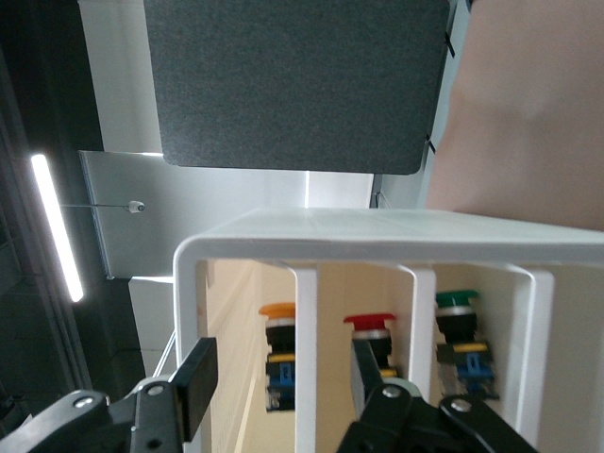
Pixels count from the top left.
**Question:** how far away is the cabinet @ [377, 236] from the camera in this shot
**Answer:** About 20.4 cm from the camera.

**Question:** What's farther from the viewpoint: the surface at [528, 282] or the orange-yellow-capped button @ [278, 357]?
**Answer:** The orange-yellow-capped button @ [278, 357] sits farther back.

**Question:** Work out how far the surface at [510, 27] is from the camera's viewpoint.
**Answer:** I'd estimate 41.2 cm.

**Question:** What is the depth value of the surface at [589, 120]?
**Answer:** It's roughly 29.3 cm from the lens.

**Question:** How far away does the surface at [562, 184] sit from the point where this was shot?
**Answer:** It's about 32.0 cm away.

**Question:** Looking at this photo, what's the depth of the surface at [457, 310]?
**Answer:** It's roughly 27.2 cm from the lens.

